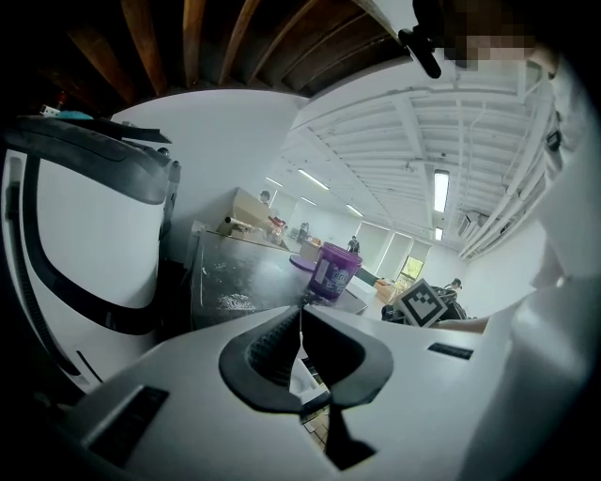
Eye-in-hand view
Operator: how far apart the surface at (225, 161) and the surface at (275, 253)
[centimetres]
Robot: 116 cm.
Operator: Which one's further back, the surface at (386, 204) or the surface at (275, 253)?
Robot: The surface at (386, 204).
Operator: Given the surface at (190, 208) and the surface at (325, 170), return the one closer to the camera.
Robot: The surface at (190, 208).
